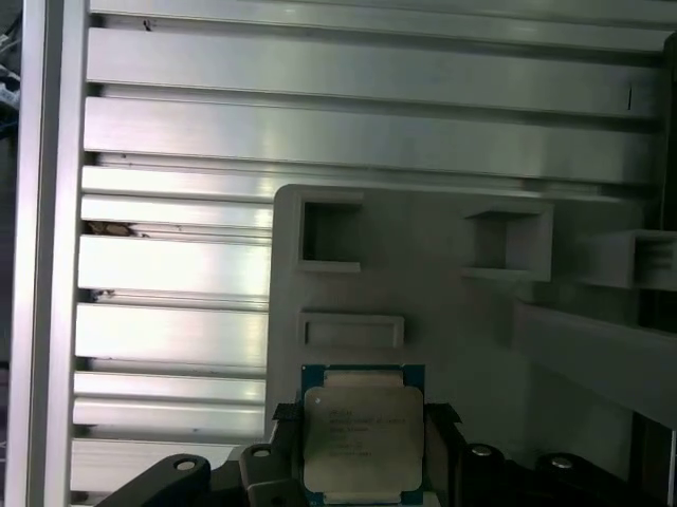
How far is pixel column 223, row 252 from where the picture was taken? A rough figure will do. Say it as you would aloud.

ten inches

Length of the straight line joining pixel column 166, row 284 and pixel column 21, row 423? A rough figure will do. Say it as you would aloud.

five inches

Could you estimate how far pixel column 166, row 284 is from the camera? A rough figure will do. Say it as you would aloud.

ten inches

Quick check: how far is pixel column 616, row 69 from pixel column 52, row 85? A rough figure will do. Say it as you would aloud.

thirteen inches

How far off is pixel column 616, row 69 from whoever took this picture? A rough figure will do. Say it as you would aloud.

ten inches

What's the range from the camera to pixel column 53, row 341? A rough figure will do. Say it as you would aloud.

nine inches

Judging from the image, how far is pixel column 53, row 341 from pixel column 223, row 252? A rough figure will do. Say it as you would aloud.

four inches

